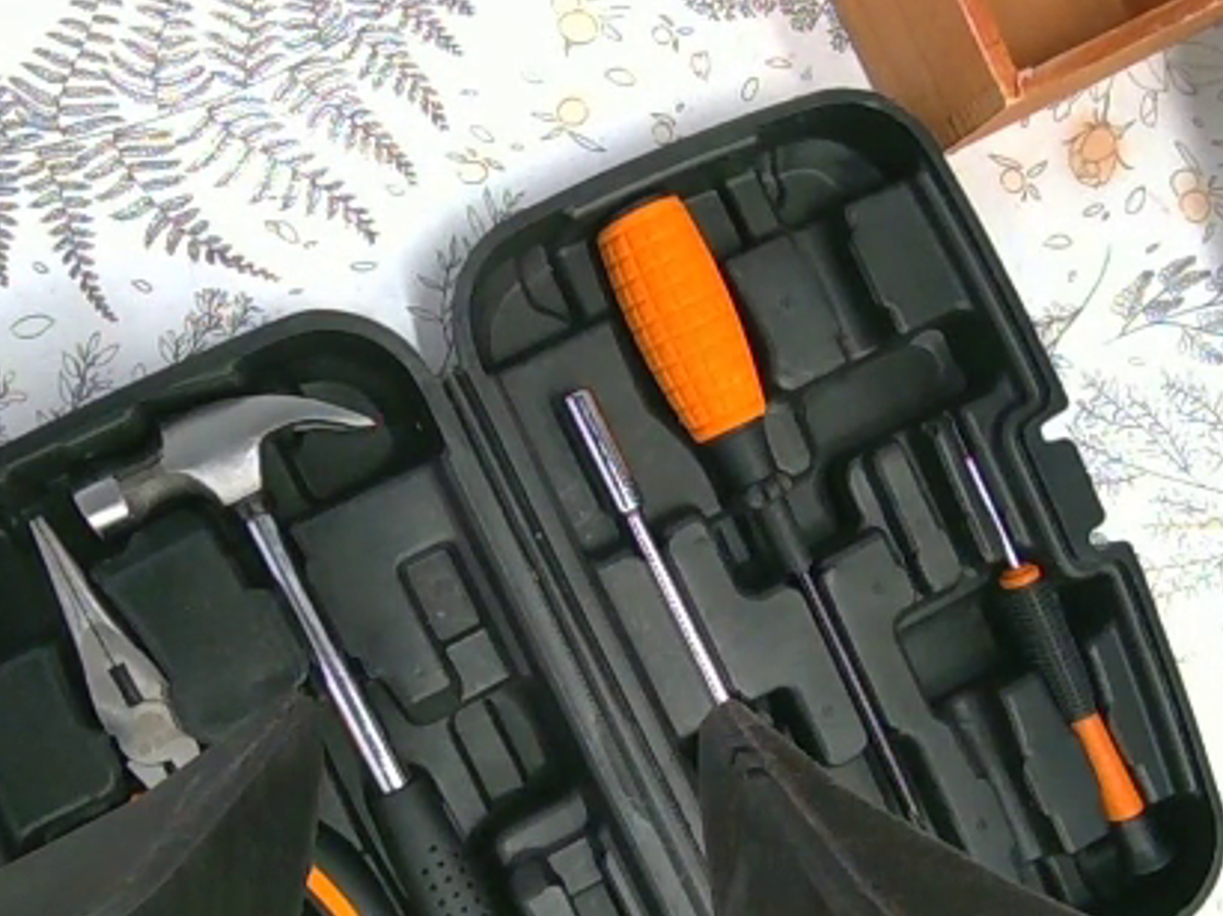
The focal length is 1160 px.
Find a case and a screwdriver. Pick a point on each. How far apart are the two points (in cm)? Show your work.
Case: at (477, 578), depth ≈ 28.9 cm
Screwdriver: at (1034, 611), depth ≈ 31.8 cm
Gap across the image ≈ 15.2 cm
Depth gap = 31.8 − 28.9 = 2.9 cm
Straight-line distance = √(gap across the image² + depth gap²) = √(15.2² + 2.9²) = 15.5 cm
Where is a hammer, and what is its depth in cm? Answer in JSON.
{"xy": [212, 444], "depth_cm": 27.9}
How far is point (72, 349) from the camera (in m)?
0.297
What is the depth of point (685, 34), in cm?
32.7
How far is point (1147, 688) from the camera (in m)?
0.323
